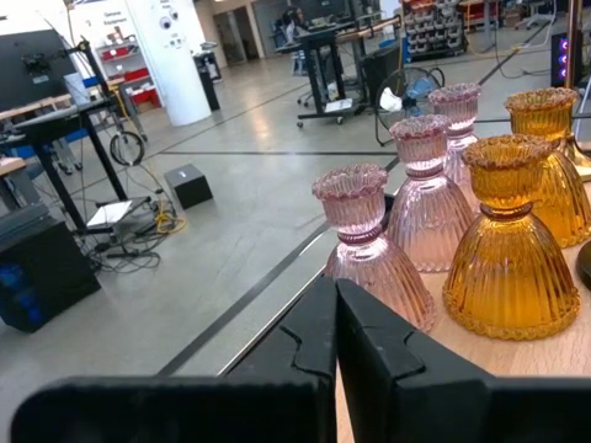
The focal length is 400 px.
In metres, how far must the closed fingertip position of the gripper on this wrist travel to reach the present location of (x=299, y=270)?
1.93

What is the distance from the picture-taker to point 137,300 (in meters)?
2.15

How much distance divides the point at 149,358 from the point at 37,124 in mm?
1758

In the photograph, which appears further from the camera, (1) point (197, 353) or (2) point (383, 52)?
(2) point (383, 52)

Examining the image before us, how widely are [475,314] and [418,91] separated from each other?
3.17m

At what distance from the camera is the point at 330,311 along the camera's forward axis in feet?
0.27

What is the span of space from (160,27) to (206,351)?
15.813 ft

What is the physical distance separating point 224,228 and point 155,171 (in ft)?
5.90

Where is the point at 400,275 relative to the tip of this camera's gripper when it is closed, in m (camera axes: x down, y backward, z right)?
(0.009, -0.107, 0.046)

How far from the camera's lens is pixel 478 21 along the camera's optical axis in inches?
193.08

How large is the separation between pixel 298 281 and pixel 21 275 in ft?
4.72

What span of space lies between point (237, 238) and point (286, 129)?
2095 mm

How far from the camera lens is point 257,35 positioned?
5922mm

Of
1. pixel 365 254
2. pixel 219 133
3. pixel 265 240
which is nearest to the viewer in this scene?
pixel 365 254

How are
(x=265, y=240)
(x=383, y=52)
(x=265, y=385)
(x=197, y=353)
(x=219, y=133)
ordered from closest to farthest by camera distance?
(x=265, y=385), (x=197, y=353), (x=265, y=240), (x=383, y=52), (x=219, y=133)

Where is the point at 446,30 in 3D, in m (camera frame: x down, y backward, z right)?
(-2.236, -4.625, 1.761)

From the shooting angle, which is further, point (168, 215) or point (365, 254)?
point (168, 215)

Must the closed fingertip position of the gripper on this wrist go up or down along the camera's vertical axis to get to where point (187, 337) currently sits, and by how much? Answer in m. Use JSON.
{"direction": "down", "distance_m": 0.504}

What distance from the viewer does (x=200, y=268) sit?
2.29 metres

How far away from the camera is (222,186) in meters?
3.35

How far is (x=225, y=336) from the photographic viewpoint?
1.74 meters

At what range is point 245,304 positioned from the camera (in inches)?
74.57

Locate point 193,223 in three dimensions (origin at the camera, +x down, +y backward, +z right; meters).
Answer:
(0.013, -2.856, -0.725)

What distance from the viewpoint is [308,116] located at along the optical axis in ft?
13.54

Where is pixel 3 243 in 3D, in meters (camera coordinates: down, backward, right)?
(0.110, -2.033, -1.498)

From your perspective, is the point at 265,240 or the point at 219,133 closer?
the point at 265,240

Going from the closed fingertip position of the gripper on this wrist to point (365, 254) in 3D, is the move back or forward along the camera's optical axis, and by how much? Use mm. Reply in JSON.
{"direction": "forward", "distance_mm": 101}
